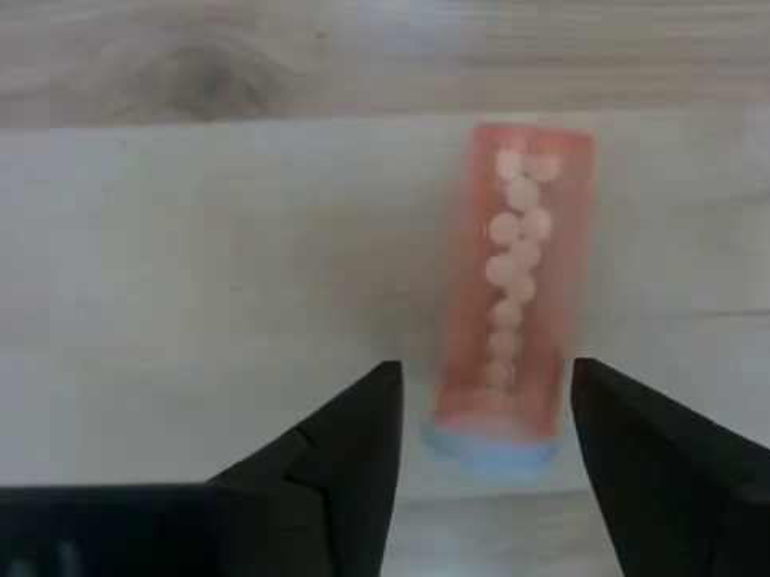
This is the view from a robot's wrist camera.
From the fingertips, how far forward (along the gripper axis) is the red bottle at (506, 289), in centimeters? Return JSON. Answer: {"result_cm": 0.7}
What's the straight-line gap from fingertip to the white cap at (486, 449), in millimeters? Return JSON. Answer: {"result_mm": 19}
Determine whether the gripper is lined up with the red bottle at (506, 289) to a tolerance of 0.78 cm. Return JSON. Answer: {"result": false}
